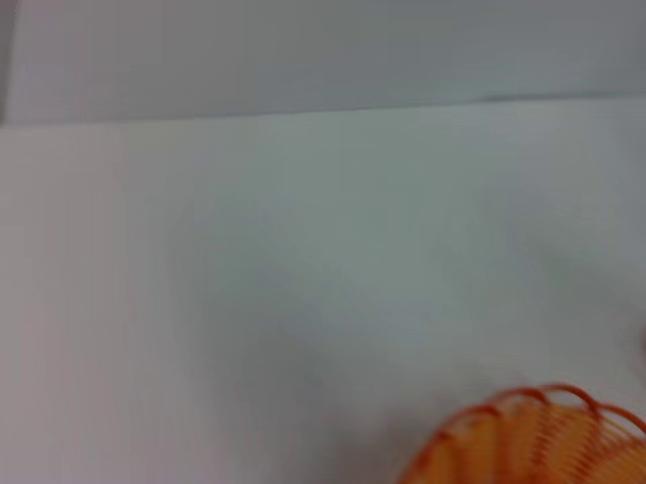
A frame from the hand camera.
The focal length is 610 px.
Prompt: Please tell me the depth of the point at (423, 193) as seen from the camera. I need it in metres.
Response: The camera is 0.428 m from the point at (423, 193).

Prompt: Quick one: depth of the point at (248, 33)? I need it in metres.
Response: 0.371 m from the camera.

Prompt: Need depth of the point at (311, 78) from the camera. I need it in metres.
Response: Close to 0.422 m.

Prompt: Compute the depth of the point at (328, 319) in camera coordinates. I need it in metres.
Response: 0.327 m or so.

